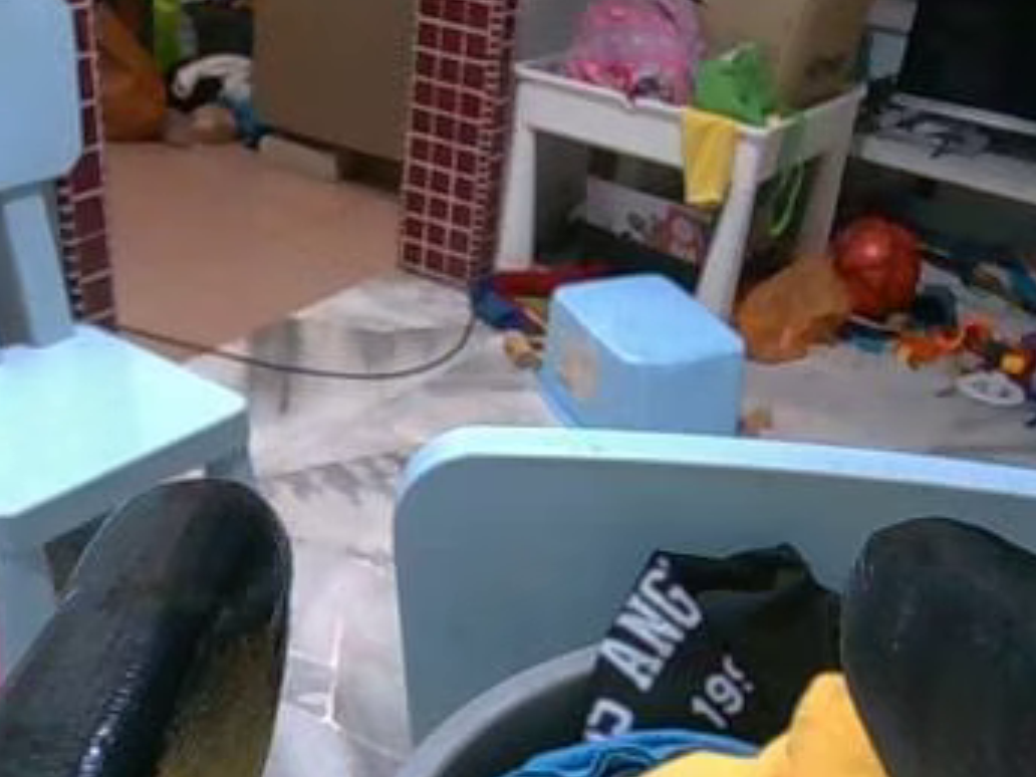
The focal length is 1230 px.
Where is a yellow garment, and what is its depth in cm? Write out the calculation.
Pixel: (706, 131)
Opposite edges: (710, 115), (710, 206)
Size in the image = 206 - 115 = 91 px
True size: about 13.4 cm
Distance from the camera = focal length * true size / size in the image = 1230 * 13.4 / 91 = 181.1 cm
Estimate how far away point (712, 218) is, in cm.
202.8
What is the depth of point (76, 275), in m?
1.36
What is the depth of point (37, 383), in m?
1.21
